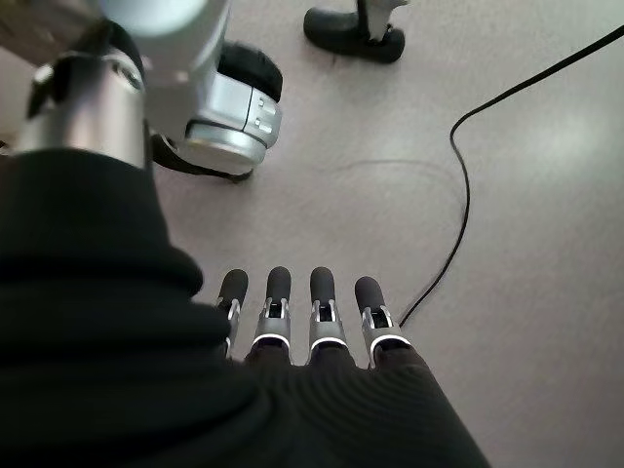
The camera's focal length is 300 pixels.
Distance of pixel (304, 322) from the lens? 59.5 centimetres.
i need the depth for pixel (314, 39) 55.5 centimetres.
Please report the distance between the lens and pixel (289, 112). 57.1 centimetres.
